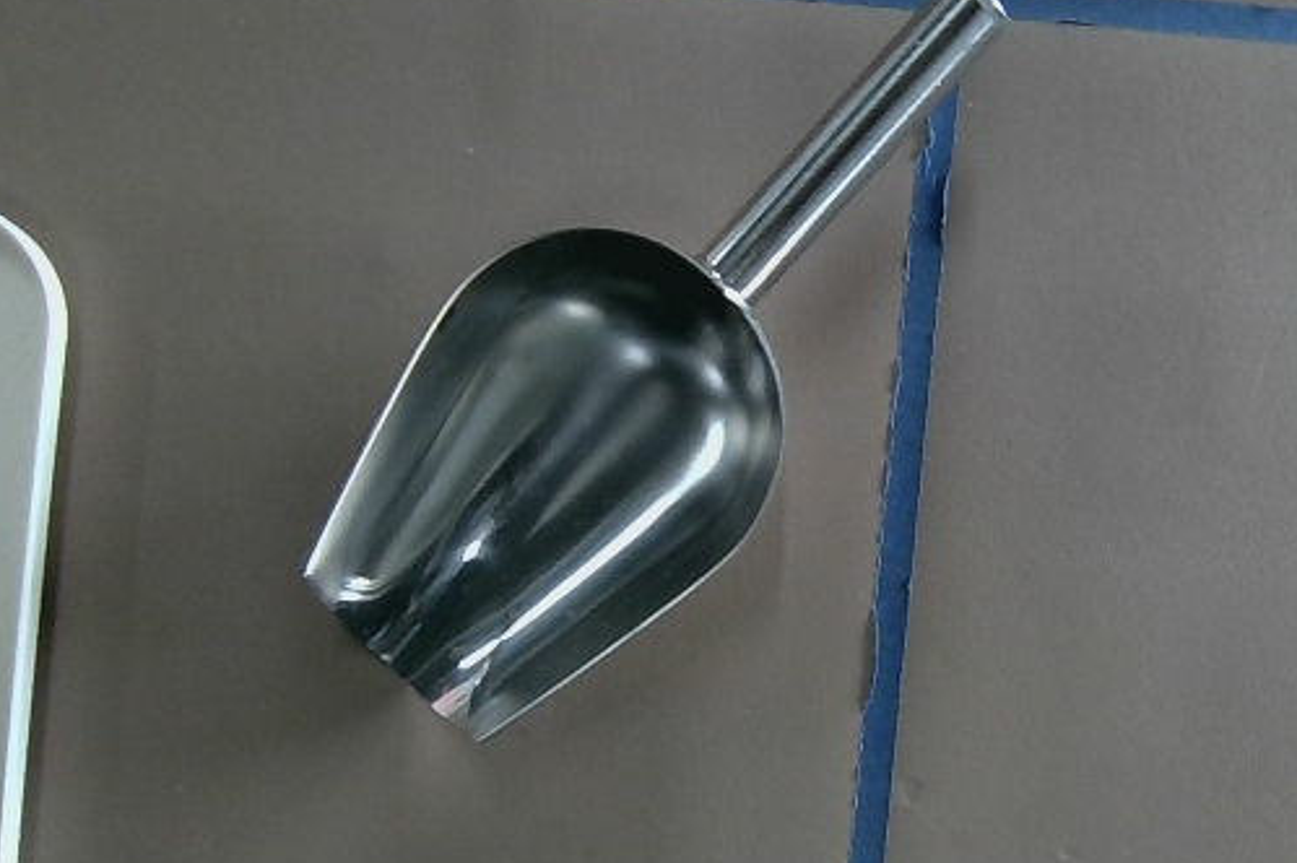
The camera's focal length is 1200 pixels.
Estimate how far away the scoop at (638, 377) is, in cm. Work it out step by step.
Real span: about 23.6 cm
Endpoints: (369, 647), (1003, 13)
Span in the image = sqrt((1003 - 369)^2 + (647 - 13)^2) = 897 px
Distance from the camera = focal length * real span / span in the image = 1200 * 23.6 / 897 = 31.6 cm
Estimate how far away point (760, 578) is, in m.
0.349
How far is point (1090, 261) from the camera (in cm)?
34.6
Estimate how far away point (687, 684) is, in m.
0.349
